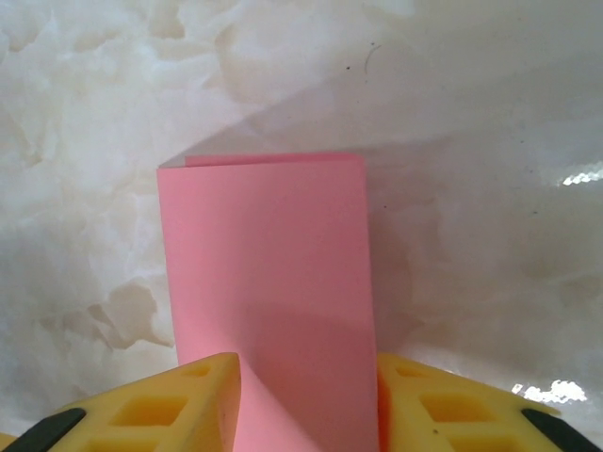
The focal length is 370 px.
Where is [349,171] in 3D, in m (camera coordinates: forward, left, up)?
(0.076, -0.010, 0.012)

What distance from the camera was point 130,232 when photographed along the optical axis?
14.0 centimetres

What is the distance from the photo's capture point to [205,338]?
103 mm

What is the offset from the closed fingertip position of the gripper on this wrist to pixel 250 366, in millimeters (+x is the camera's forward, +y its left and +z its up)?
(3, 14, 0)

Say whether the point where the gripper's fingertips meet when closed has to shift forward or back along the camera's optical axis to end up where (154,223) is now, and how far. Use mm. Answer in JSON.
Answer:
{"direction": "forward", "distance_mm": 42}

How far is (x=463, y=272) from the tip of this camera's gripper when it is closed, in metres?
0.048

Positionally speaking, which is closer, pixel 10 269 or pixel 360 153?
pixel 360 153

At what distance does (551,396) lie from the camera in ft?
0.310

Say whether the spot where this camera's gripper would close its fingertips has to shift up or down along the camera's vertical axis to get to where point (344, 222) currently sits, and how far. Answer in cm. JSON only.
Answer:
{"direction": "up", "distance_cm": 3.7}

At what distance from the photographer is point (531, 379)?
0.314ft

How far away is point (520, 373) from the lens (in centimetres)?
9.6

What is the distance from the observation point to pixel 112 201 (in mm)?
141

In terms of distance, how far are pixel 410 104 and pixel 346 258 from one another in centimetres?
4.5

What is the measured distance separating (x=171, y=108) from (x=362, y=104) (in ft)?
0.211

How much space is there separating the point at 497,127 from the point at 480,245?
0.029 m

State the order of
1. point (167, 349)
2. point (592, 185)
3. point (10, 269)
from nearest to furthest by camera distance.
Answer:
point (592, 185) < point (167, 349) < point (10, 269)

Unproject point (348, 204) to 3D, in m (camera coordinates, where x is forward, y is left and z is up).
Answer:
(0.077, -0.010, 0.005)

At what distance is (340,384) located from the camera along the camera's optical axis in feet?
0.278

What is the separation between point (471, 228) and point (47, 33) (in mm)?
163

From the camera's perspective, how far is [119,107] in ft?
0.430

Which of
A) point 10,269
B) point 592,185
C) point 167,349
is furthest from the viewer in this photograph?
point 10,269

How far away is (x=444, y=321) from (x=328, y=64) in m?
0.077

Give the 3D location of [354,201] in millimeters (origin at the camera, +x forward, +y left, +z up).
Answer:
(77, -11, 6)

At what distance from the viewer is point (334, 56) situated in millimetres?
100

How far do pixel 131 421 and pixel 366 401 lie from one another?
4.8 cm

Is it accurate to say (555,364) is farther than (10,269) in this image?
No

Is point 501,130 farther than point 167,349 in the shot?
No
